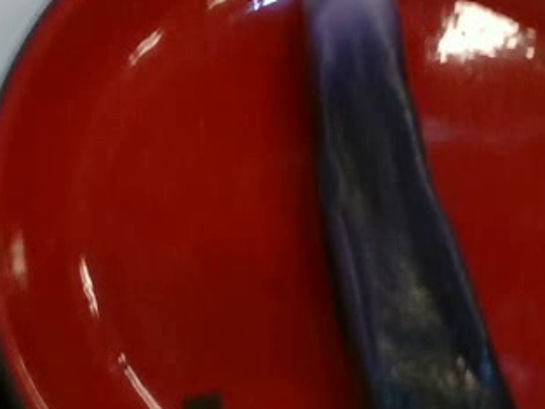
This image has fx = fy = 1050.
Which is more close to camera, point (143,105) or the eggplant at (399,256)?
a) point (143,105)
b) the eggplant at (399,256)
b) the eggplant at (399,256)
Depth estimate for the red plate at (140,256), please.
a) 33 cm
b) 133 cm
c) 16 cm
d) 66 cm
a) 33 cm
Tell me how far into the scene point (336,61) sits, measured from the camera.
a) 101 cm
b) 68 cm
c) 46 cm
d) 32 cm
d) 32 cm
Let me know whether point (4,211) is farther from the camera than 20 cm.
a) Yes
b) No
a) Yes
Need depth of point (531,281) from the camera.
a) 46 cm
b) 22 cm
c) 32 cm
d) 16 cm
c) 32 cm
